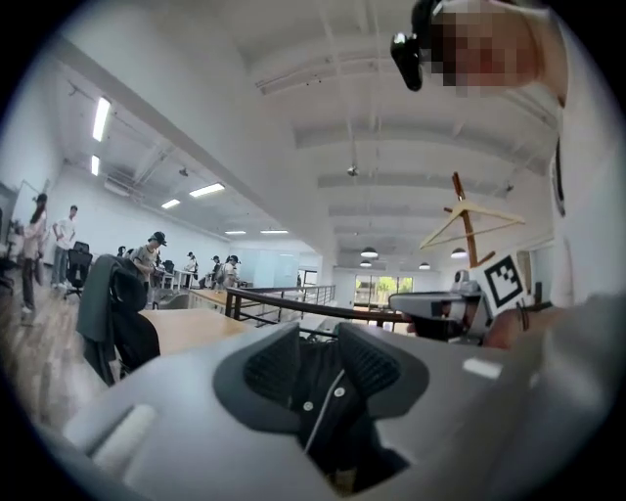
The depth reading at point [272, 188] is 6.6 ft.
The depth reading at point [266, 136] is 5.4 ft.
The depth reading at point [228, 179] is 4.6 ft.
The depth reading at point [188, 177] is 9.4 ft.
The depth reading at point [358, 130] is 6.7 ft.
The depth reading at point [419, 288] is 19.6 ft.
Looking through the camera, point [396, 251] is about 20.7 ft away.
